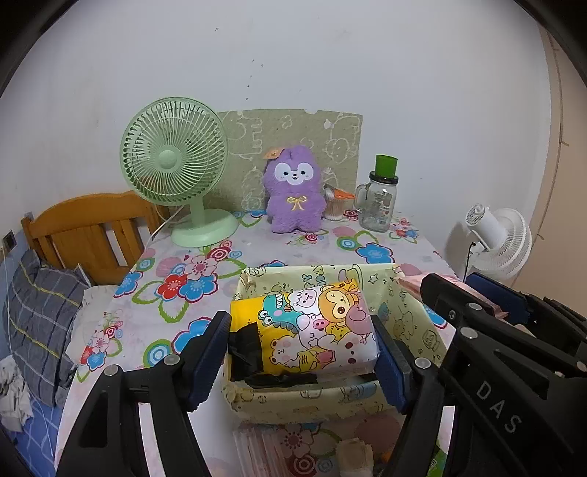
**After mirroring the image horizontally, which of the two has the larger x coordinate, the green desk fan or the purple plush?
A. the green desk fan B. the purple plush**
A

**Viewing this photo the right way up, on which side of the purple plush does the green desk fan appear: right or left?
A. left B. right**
A

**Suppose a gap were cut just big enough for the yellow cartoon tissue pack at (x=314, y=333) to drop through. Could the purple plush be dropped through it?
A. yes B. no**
B

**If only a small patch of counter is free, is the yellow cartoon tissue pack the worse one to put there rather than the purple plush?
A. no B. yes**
A

